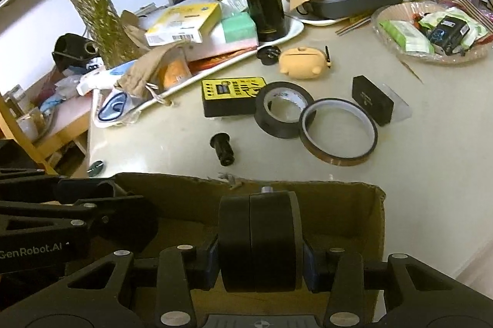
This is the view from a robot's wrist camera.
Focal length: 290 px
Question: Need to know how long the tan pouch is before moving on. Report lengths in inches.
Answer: 2.8 in

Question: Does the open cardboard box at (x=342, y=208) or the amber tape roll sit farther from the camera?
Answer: the amber tape roll

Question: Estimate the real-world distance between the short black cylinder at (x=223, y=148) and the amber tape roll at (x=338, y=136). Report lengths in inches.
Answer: 5.1 in

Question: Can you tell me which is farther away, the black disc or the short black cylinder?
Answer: the short black cylinder

